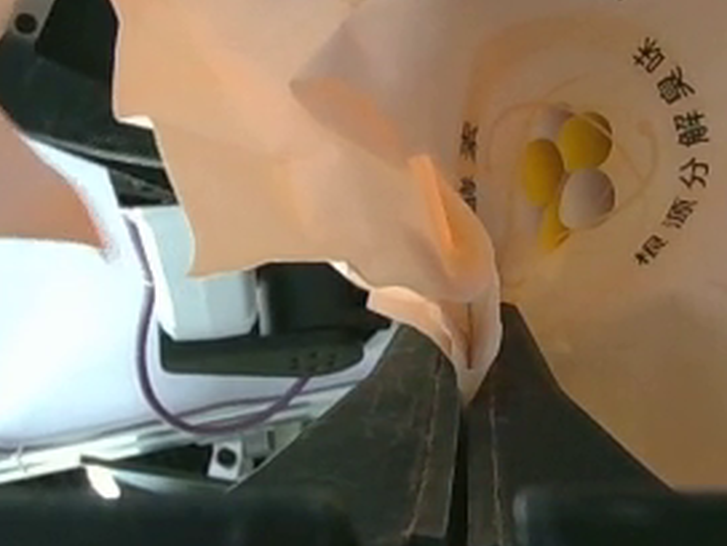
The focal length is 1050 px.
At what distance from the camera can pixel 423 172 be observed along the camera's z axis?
14.3 centimetres

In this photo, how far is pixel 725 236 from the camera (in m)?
0.15

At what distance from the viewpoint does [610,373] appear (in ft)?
0.49

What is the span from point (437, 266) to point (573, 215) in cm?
3.5

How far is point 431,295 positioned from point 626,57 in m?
0.05

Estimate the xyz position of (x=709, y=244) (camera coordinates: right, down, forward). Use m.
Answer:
(0.050, -0.004, 0.148)

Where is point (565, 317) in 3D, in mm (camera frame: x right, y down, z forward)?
(30, 6, 153)

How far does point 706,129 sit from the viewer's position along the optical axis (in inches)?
5.93

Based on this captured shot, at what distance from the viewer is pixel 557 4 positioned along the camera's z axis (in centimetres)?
15.1

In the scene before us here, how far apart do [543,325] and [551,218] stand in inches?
0.65

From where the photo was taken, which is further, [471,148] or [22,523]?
[471,148]

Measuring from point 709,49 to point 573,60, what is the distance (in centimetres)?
2.1

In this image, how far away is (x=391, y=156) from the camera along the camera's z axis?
142mm

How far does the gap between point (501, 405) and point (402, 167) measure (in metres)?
0.05

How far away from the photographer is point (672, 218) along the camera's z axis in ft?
0.49

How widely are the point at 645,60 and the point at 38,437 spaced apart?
3.972ft

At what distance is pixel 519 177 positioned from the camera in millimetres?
156

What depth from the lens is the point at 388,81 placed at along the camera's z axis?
144 millimetres

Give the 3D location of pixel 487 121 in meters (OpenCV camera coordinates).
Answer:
(0.019, -0.023, 0.154)
